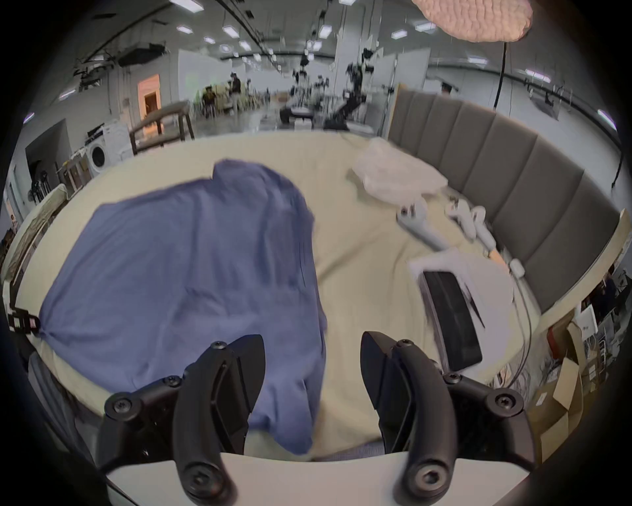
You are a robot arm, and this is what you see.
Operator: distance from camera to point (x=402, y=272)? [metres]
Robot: about 0.273 m
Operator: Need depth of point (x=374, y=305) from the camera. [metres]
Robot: about 0.231 m
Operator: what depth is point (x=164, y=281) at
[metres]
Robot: about 0.215 m
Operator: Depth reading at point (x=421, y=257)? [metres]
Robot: about 0.300 m
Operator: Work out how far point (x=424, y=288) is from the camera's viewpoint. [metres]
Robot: about 0.249 m
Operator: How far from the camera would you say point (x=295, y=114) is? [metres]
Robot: about 3.085 m
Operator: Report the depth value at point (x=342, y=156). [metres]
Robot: about 0.599 m
